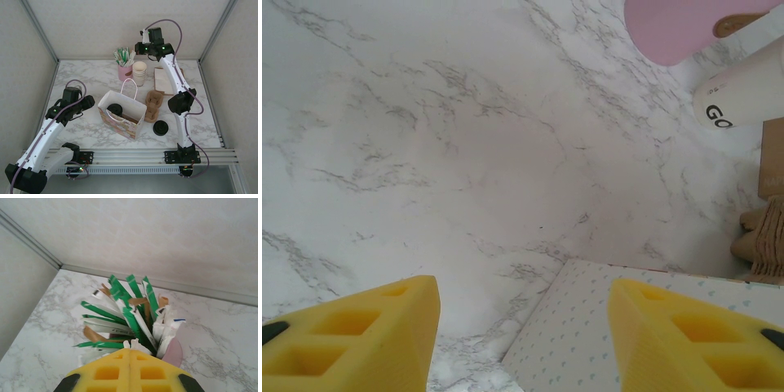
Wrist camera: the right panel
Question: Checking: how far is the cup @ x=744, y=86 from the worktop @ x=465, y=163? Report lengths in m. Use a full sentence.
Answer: The straight-line distance between the cup @ x=744, y=86 and the worktop @ x=465, y=163 is 0.304 m.

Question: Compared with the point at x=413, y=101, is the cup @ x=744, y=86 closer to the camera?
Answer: No

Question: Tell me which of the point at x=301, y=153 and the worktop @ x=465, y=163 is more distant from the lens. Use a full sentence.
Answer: Of the point at x=301, y=153 and the worktop @ x=465, y=163, the camera is farther from the worktop @ x=465, y=163.

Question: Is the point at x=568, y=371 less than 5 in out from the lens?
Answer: No

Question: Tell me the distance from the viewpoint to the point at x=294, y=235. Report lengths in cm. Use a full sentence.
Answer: Measured from the camera, the point at x=294, y=235 is 22.1 cm away.

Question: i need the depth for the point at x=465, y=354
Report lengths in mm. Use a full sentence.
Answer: The estimated depth of the point at x=465, y=354 from the camera is 257 mm.

